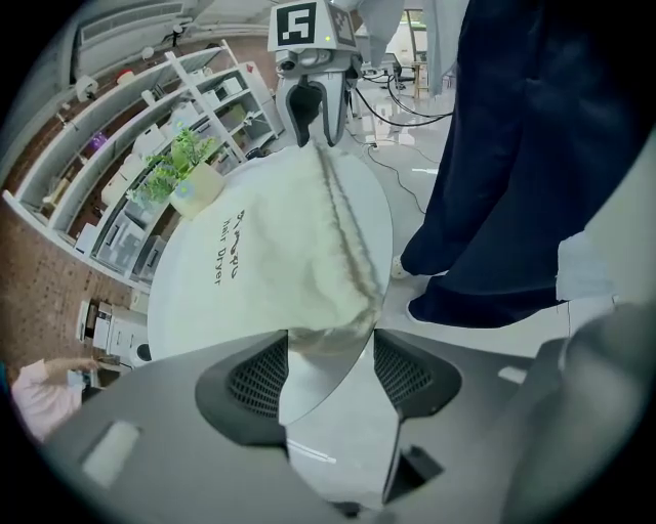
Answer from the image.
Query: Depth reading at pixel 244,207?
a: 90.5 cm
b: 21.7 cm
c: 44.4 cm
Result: b
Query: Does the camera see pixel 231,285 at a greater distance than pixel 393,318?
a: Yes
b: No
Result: b
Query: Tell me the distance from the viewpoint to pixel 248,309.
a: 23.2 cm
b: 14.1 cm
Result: b
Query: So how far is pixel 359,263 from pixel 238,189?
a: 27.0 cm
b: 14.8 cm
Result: a
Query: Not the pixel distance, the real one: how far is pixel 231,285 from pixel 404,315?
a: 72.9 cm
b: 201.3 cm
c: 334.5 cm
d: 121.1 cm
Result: a
